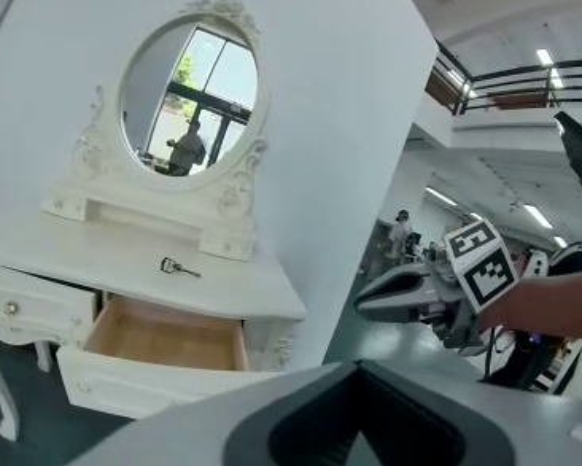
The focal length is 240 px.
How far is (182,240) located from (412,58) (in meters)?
1.429

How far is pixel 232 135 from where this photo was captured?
92.4cm

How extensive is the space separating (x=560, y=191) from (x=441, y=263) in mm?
4760

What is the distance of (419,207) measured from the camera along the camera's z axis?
444.8 cm

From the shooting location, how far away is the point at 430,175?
4.500 m

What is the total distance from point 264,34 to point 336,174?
661 millimetres

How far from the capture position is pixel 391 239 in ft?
13.961

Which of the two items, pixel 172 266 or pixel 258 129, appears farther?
pixel 258 129

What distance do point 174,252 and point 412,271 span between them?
0.736 meters

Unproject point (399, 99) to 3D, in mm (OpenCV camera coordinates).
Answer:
(533, -714, 1075)

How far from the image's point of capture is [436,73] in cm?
294.5

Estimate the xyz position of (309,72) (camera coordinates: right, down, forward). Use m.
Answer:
(0.049, -0.677, 0.917)

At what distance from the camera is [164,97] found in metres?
0.832

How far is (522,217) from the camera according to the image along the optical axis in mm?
3616

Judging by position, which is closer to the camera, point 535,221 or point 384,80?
point 384,80

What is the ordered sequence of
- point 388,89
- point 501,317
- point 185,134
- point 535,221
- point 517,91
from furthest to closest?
point 535,221 → point 517,91 → point 388,89 → point 185,134 → point 501,317

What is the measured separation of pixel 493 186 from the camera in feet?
12.031
